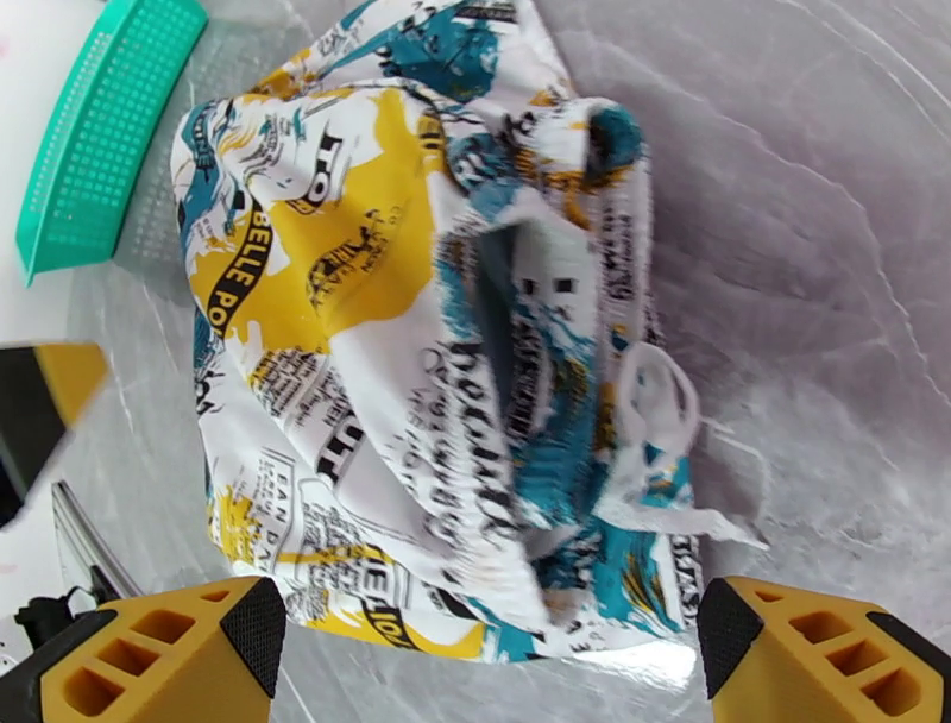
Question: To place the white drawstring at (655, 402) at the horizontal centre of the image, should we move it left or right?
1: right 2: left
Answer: 2

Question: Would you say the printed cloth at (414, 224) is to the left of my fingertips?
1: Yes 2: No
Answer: 1

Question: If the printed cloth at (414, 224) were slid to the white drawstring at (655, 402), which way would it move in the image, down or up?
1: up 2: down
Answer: 2

